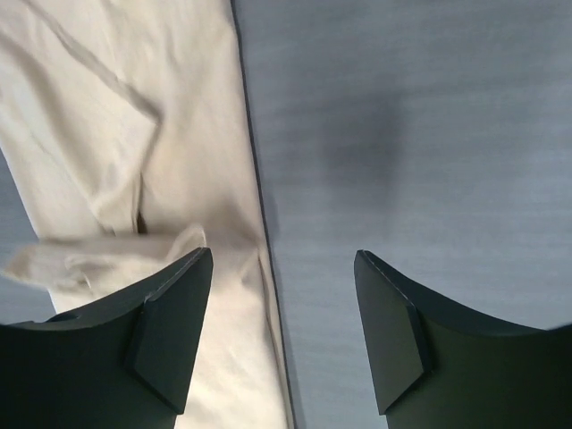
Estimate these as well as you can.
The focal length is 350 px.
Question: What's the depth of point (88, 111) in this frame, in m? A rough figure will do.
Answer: 0.22 metres

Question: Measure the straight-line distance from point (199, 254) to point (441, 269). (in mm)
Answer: 129 millimetres

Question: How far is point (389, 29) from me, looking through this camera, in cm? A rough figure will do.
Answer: 16 centimetres

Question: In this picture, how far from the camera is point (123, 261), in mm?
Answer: 209 millimetres

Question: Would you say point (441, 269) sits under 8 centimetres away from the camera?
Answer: no

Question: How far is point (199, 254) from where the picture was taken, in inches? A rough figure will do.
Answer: 5 inches

